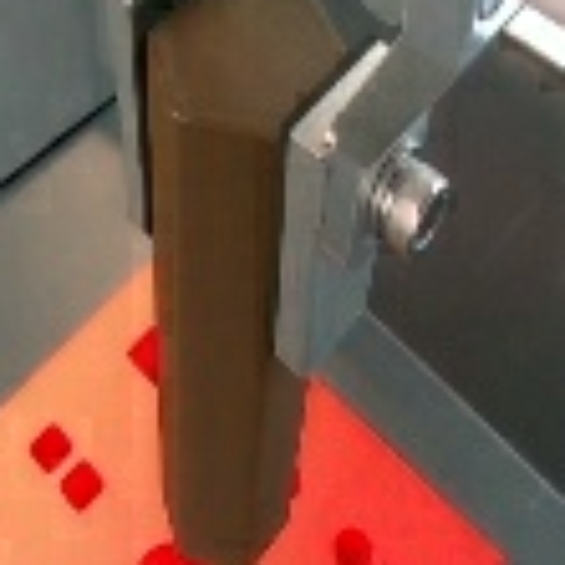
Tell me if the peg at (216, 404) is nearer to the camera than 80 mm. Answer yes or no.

No

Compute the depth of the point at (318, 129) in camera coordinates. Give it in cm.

Approximately 11.7 cm

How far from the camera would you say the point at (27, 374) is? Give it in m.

Approximately 0.473 m

